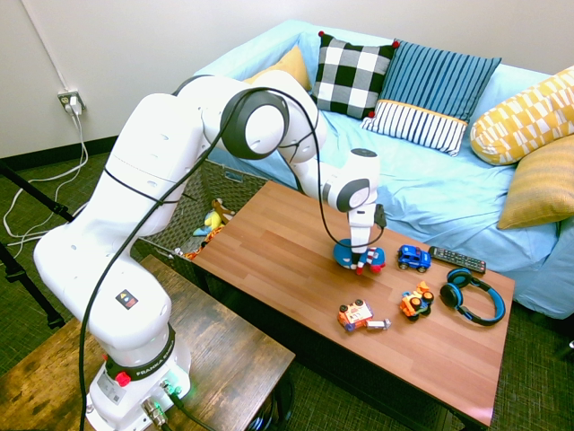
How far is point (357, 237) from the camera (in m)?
0.93
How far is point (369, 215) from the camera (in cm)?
91.5
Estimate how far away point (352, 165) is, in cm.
85.4
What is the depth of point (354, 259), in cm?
106.0
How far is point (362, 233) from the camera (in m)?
0.92
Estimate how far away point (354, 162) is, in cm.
85.7
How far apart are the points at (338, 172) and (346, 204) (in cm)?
8.2
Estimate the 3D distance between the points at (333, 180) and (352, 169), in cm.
5.2
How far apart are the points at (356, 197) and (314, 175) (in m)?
0.12
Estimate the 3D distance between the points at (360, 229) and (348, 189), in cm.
14.6
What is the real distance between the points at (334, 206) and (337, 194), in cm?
3.4
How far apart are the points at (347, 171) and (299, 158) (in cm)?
23.2
